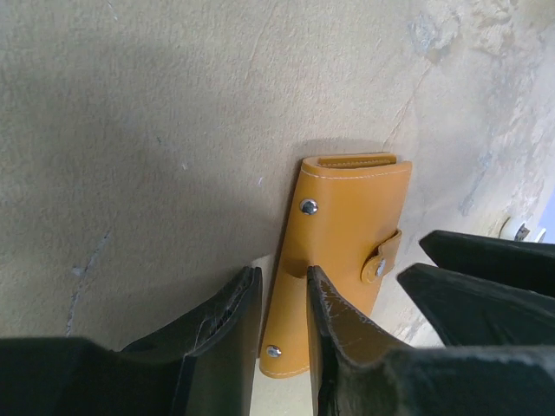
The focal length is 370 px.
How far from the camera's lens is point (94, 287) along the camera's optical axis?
111mm

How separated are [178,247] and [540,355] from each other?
0.11m

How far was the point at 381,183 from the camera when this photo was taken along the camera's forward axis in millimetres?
163

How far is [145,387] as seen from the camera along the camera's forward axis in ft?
0.15

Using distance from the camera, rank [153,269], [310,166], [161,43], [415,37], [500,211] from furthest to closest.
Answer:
1. [500,211]
2. [415,37]
3. [310,166]
4. [153,269]
5. [161,43]

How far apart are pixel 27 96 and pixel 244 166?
0.06 m

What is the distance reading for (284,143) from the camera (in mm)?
136

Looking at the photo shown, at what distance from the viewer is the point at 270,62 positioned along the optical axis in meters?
0.12

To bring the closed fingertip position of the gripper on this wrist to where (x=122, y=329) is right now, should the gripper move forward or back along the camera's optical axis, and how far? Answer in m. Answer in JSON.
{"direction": "back", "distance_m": 0.025}

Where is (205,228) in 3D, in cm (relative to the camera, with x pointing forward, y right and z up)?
(12.9, -2.4, -0.7)

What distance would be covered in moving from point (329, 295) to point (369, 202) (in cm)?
6.7

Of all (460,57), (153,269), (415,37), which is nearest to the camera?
(153,269)

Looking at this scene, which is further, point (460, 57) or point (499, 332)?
point (460, 57)

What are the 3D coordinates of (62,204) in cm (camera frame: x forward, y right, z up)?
(9.6, -5.3, 0.1)

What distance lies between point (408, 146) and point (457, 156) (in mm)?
69

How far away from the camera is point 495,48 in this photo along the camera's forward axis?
0.22 meters

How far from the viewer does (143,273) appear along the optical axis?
12.0 centimetres

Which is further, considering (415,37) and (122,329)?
(415,37)

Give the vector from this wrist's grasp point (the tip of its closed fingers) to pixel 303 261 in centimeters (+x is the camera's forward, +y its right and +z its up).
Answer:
(0.3, 0.8, 0.5)

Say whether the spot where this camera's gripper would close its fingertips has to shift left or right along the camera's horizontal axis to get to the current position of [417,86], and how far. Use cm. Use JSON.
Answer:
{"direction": "right", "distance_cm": 6.7}

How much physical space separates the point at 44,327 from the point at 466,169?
0.876 feet

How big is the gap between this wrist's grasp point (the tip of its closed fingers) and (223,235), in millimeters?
30

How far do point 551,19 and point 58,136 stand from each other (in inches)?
13.02

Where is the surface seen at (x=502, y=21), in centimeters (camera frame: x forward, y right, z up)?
(21.0, 13.3, 11.0)

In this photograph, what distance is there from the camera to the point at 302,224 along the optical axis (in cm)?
14.7

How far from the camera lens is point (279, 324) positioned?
163mm

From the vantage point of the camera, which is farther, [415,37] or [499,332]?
[415,37]
